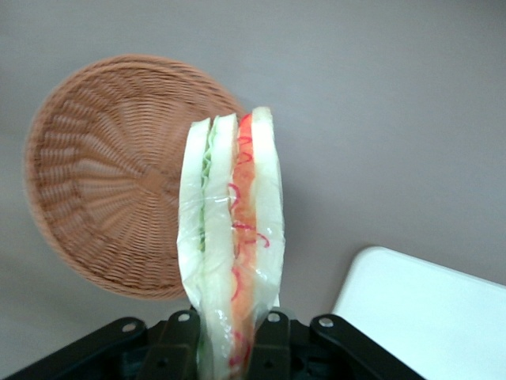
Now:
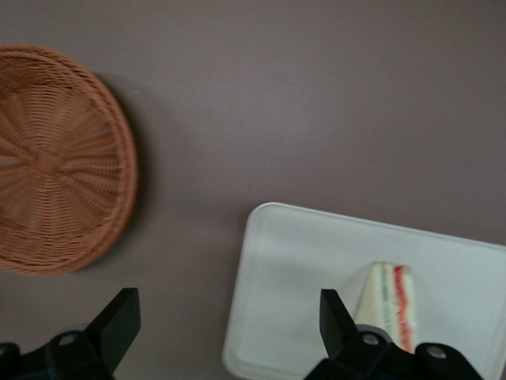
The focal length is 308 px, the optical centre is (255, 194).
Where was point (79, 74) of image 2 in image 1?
[222, 99]
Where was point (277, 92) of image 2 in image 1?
[407, 139]
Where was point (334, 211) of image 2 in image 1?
[438, 261]
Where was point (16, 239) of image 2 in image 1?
[111, 255]
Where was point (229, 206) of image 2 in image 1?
[337, 244]
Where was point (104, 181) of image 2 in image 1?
hidden
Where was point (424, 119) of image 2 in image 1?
out of view
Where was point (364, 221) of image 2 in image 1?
[465, 273]
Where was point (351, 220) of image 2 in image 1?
[453, 271]
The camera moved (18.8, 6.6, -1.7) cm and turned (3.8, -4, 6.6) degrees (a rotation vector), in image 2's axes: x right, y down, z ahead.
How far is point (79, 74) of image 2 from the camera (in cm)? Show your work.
Match in image 1: (222, 99)
Lens distortion: small
Corrected for the turn = (222, 99) rotated by (-3.8, 4, -6.6) degrees = (235, 124)
Parallax in x = 235 - 79 = 156 px
Pixels from centre = 235 - 255 = -20 px
Depth = (focal length * move right - pixels from centre * move ahead) / parallax = (308 * 18.8 - (-20) * (-1.7)) / 156 = (5790.4 - 34) / 156 = 5756.4 / 156 = 36.9 cm
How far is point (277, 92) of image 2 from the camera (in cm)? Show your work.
Match in image 1: (407, 139)
Lens distortion: small
Corrected for the turn = (407, 139) rotated by (-3.8, 4, -6.6) degrees = (426, 139)
Parallax in x = 426 - 277 = 149 px
Pixels from centre = 426 - 255 = 171 px
Depth = (focal length * move right - pixels from centre * move ahead) / parallax = (308 * 18.8 - 171 * (-1.7)) / 149 = (5790.4 - (-290.7)) / 149 = 6081.1 / 149 = 40.8 cm
